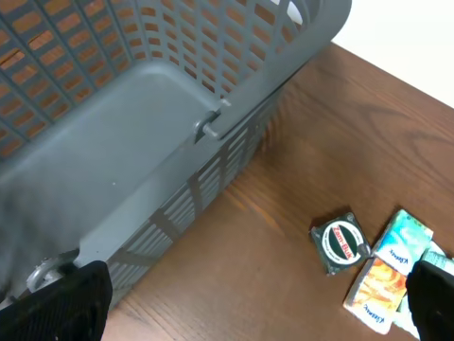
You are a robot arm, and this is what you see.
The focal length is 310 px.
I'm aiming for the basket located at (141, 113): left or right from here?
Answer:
left
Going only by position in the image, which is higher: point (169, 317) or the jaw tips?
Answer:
the jaw tips
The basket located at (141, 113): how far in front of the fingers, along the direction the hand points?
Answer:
14.3 inches
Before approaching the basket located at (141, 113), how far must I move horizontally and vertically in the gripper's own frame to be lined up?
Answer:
left: 6.6 inches, then down: 1.9 inches
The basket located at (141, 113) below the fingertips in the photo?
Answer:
no
